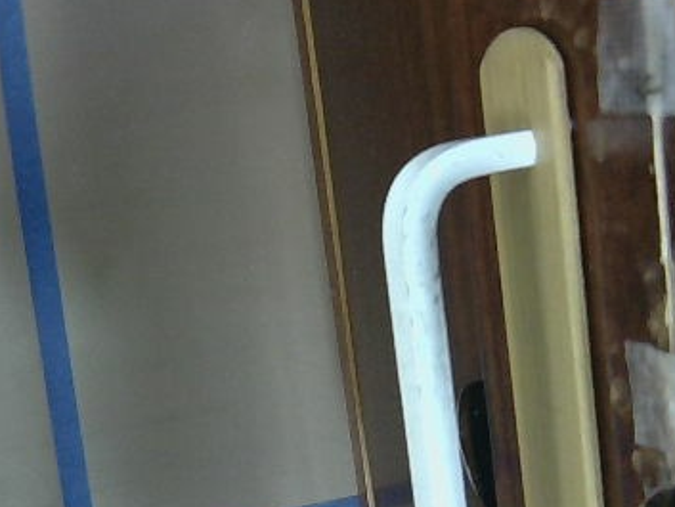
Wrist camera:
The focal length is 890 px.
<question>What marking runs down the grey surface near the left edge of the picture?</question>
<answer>A straight blue stripe</answer>
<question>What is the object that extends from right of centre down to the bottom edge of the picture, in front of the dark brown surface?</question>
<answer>It is a white, bent-rod handle.</answer>
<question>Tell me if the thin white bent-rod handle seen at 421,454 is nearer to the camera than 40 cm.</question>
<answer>yes</answer>
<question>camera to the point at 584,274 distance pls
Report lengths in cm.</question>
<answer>18.6</answer>
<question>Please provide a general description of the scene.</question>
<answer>The photo is a close view of a white bent handle joined to a pale yellow, round-topped plate on a dark brown, wood-like surface. To the left is a plain grey surface crossed by a blue stripe, and pieces of greyish, translucent material are visible along the right edge.</answer>
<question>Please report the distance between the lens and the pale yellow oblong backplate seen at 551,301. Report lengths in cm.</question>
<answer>19.4</answer>
